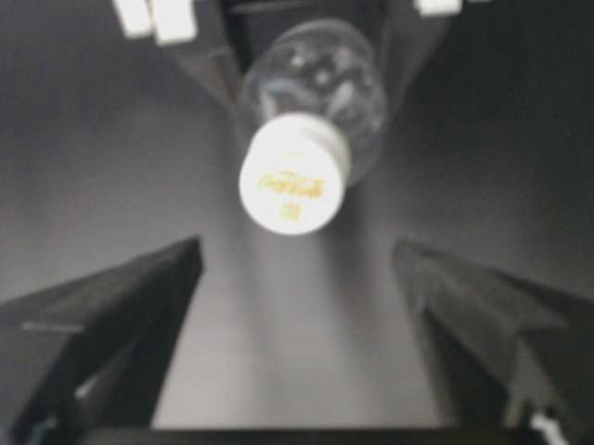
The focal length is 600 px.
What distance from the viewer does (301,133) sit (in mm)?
192

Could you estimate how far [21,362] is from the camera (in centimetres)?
8.1

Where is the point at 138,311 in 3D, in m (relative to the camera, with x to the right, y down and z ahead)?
(-0.029, 0.015, 0.113)

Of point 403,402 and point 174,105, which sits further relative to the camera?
point 403,402

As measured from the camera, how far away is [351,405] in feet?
1.534

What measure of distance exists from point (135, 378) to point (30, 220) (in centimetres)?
34.8

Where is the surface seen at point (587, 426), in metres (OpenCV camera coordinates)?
(0.038, 0.025, 0.077)

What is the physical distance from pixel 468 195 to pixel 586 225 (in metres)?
0.079

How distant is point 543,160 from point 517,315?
1.035 feet

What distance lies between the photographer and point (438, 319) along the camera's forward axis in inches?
5.11

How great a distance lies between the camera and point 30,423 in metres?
0.079

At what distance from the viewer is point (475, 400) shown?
0.117 meters

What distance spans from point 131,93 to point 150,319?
29.6 centimetres

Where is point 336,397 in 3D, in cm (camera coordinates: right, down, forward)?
(3.3, 12.9, 46.6)

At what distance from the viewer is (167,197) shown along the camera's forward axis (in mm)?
414

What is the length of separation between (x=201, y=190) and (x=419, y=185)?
0.477 feet

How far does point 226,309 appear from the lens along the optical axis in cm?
44.5

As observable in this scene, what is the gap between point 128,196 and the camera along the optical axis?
0.416m

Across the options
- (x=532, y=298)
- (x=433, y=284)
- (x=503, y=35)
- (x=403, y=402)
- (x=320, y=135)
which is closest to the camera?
(x=532, y=298)

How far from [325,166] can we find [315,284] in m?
0.249

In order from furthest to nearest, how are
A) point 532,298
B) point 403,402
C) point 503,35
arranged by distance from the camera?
point 403,402 > point 503,35 > point 532,298

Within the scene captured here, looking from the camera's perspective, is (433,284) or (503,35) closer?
(433,284)
